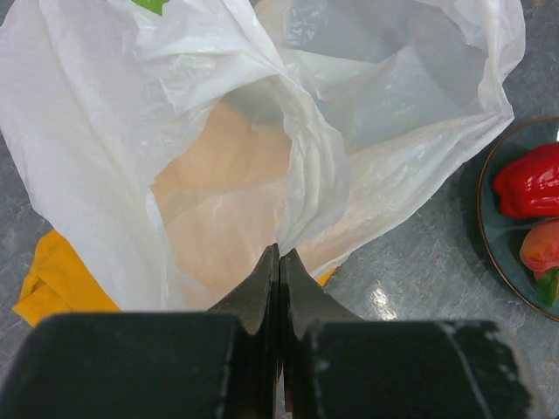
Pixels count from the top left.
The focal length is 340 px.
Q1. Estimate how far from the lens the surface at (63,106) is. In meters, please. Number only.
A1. 0.259

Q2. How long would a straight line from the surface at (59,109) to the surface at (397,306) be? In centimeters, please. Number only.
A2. 33.6

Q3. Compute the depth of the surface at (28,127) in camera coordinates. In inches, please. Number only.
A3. 10.2

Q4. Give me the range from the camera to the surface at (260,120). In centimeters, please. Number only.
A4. 33.1

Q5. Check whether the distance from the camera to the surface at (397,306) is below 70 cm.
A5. Yep

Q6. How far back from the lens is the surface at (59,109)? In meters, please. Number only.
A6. 0.259

